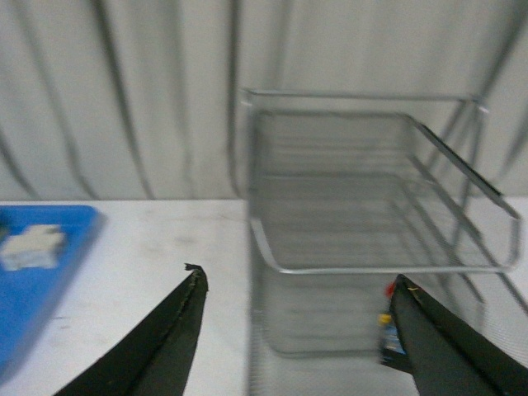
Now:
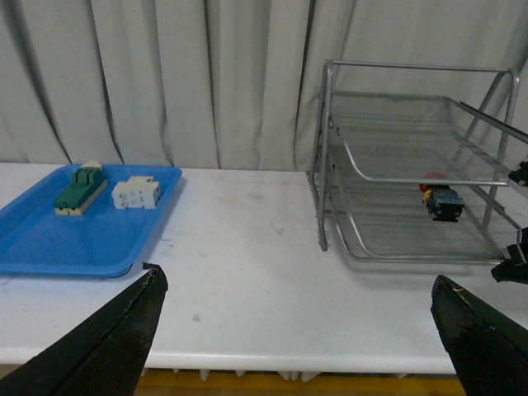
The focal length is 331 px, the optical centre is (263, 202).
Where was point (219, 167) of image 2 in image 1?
[150, 197]
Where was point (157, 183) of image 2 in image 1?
[59, 236]
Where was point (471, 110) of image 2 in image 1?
[433, 138]
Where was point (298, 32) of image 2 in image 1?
[219, 43]
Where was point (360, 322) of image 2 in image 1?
out of view
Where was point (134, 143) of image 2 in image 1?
[39, 176]
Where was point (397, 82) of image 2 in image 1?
[347, 101]
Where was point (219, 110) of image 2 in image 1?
[136, 136]
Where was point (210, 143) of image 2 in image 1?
[132, 175]
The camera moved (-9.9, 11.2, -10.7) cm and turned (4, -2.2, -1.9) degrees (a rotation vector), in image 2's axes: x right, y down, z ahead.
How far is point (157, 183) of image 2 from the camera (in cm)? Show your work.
Match in image 1: (59, 236)
Lens distortion: small
Corrected for the turn = (59, 236) rotated by (-4, 2.2, 1.9) degrees = (73, 252)
Disparity in x = 73 - 157 = -84 px
Pixels from centre = 73 - 263 = -190 px
Depth = (focal length * move right - pixels from centre * move ahead) / disparity = (331 * (-9.9) - (-190) * (-10.7)) / (-84) = (-3276.9 - 2033) / (-84) = -5309.9 / (-84) = 63.2 cm
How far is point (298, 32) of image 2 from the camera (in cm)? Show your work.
Match in image 1: (219, 43)
Lens distortion: small
Corrected for the turn = (219, 43) rotated by (-4, 2.2, 1.9) degrees = (238, 70)
Disparity in x = 238 - 298 = -60 px
Pixels from centre = 238 - 263 = -25 px
Depth = (focal length * move right - pixels from centre * move ahead) / disparity = (331 * (-9.9) - (-25) * (-10.7)) / (-60) = (-3276.9 - 267.5) / (-60) = -3544.4 / (-60) = 59.1 cm
